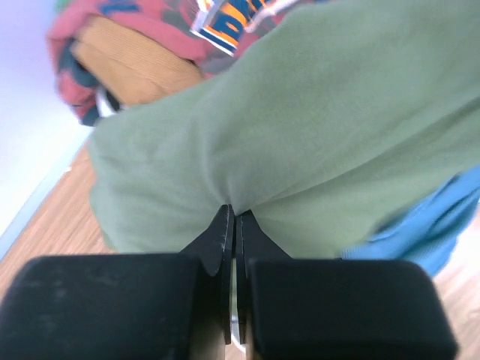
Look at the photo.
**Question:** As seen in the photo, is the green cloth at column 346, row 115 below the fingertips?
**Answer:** no

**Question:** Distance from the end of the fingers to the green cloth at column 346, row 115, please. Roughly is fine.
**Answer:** 7 centimeters

